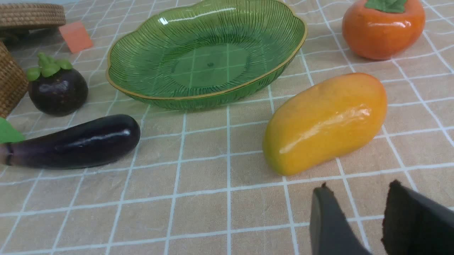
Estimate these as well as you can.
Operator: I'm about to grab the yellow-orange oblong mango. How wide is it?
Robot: 60mm
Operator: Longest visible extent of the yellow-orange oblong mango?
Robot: 107mm
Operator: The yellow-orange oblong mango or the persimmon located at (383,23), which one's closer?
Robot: the yellow-orange oblong mango
